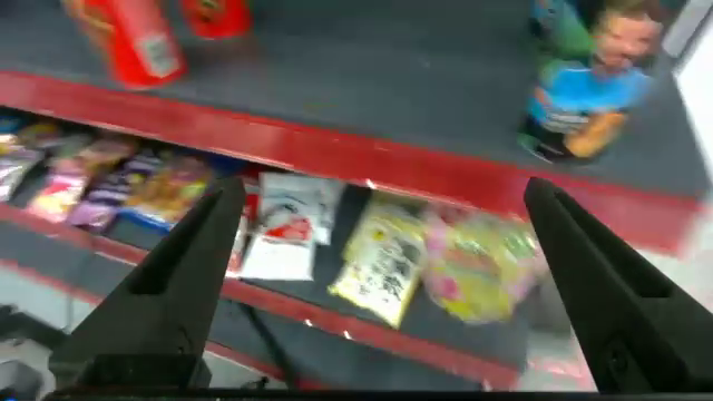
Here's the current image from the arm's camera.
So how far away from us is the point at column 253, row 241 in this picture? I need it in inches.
27.0 in
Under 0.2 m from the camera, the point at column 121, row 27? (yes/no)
no
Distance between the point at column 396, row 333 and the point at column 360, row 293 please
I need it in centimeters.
8.6 cm
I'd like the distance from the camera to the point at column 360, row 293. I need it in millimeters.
617 mm
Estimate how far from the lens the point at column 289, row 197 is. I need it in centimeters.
71.1 cm
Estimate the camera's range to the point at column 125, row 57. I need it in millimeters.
326 mm
